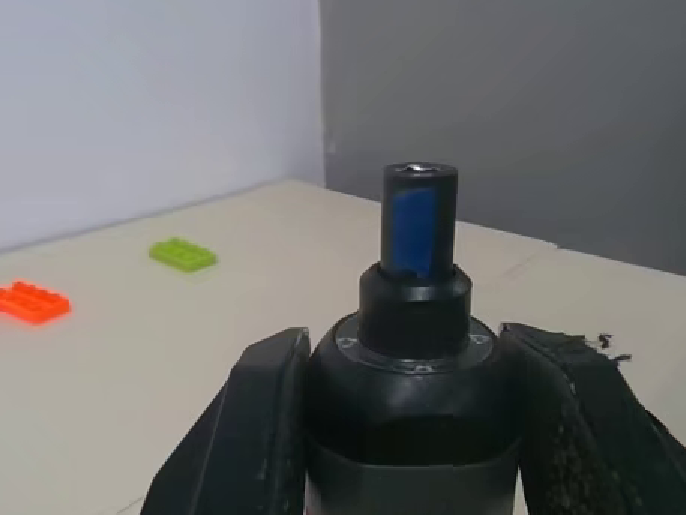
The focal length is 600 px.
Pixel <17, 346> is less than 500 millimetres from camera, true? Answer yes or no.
yes
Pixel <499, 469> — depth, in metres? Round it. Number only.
0.08
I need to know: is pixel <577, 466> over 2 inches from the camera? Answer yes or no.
yes
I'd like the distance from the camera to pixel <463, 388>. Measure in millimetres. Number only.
79
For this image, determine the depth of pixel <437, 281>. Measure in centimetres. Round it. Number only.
8
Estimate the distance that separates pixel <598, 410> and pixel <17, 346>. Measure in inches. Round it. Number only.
17
